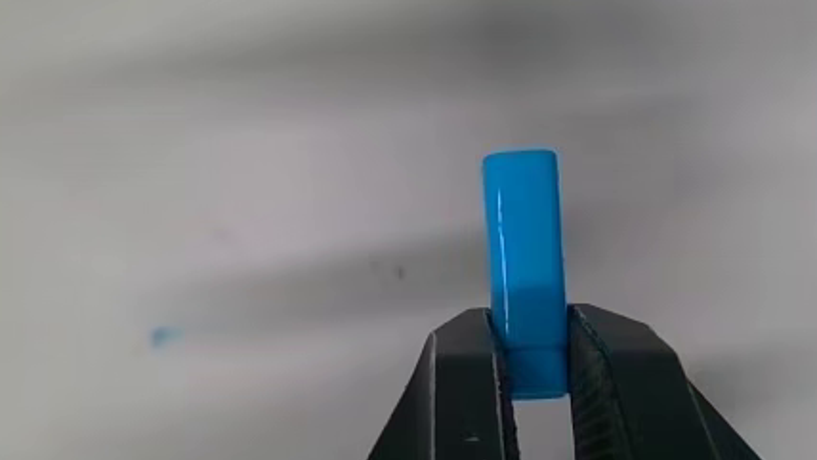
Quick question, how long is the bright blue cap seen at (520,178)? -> 3.1cm.
